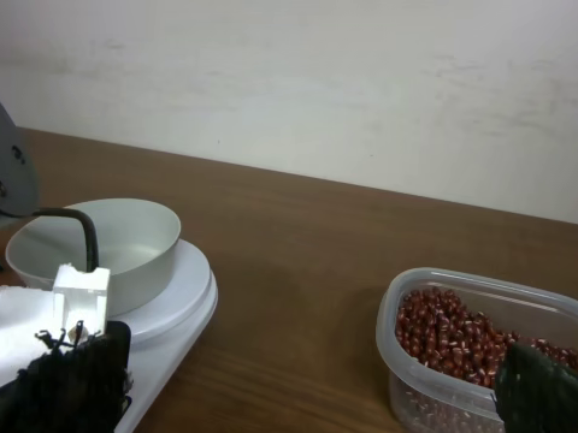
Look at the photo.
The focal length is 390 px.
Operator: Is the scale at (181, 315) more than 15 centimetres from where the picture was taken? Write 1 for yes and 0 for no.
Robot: 1
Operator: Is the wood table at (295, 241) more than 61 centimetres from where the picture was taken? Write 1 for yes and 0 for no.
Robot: 0
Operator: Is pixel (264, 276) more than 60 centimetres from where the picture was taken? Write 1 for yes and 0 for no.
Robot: 0
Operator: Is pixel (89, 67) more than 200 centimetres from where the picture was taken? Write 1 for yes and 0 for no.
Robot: 0
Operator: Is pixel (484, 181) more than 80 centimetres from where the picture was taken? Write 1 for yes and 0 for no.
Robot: 0
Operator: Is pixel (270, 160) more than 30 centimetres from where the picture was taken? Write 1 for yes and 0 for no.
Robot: 1
